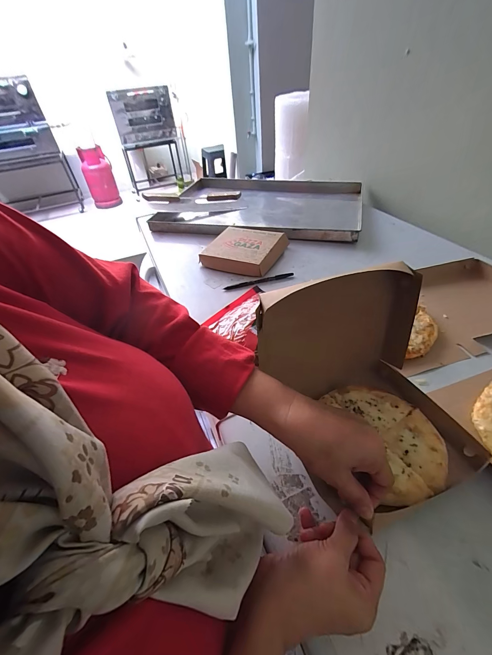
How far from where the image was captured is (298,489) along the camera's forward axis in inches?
12.51

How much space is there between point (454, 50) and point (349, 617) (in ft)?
4.275

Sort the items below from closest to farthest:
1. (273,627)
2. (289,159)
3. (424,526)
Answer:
(273,627) → (424,526) → (289,159)

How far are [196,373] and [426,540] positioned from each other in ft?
0.888

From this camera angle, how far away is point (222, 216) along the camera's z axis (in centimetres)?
92.5

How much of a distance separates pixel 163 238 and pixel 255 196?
0.416 metres

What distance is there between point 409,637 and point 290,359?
31.0 cm

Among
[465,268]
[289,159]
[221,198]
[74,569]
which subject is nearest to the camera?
[74,569]

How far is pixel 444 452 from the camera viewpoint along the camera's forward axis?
314 mm

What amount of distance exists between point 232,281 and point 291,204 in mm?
587

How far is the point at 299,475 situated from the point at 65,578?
0.869 feet

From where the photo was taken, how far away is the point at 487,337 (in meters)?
0.445

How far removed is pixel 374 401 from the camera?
366 mm

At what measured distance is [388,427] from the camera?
34.4cm

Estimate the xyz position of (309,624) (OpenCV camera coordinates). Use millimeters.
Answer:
(43, 201, 193)

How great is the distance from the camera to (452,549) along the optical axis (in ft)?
0.879

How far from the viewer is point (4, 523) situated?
103mm

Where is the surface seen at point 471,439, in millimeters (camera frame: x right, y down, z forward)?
(250, 125, 317)

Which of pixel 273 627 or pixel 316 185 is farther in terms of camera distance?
pixel 316 185

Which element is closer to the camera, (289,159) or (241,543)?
(241,543)

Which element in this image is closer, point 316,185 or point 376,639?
point 376,639

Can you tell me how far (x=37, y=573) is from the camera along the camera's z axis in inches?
4.39

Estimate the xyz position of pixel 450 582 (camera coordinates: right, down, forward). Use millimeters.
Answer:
(180, 225, 253)
